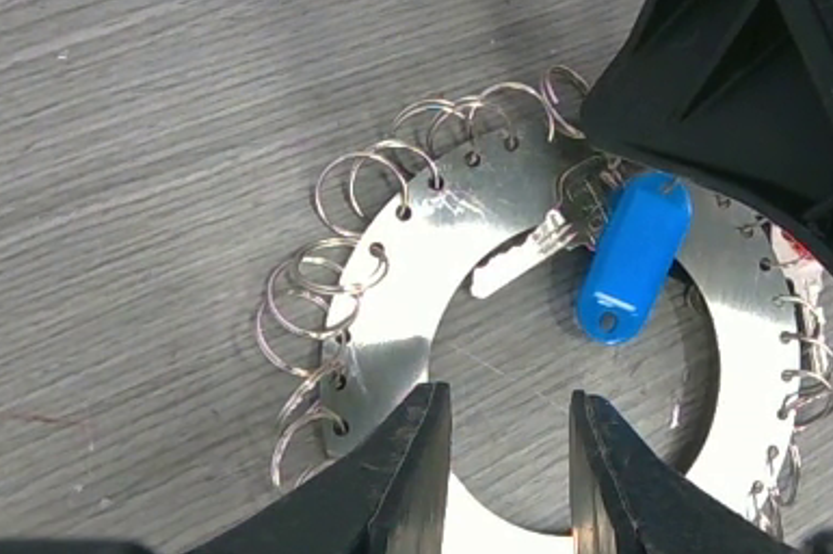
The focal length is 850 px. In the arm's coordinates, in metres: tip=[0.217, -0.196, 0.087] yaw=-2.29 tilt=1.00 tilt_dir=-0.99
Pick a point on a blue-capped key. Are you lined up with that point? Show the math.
Blue-capped key: at (639, 243)
Spot straight below the gripper: (396, 388)
Gap right in the image: about 0.062 m
Gap up in the image: about 0.038 m
Image right, in the arm's axes = (cos(yaw), sin(yaw)) = (cos(-2.29), sin(-2.29)) = (-0.659, -0.752)
Image up, in the arm's axes = (-sin(yaw), cos(yaw)) = (0.752, -0.659)
Move = gap right * image right + gap up * image up = 0.062 * (-0.659, -0.752) + 0.038 * (0.752, -0.659) = (-0.012, -0.072) m
Goal = tip + move = (0.217, -0.196) + (-0.012, -0.072) = (0.205, -0.268) m
Distance to move = sqrt((-0.012)^2 + (-0.072)^2) = 0.073 m
Lined up (within 0.02 m)? 0.073 >= 0.02, so no
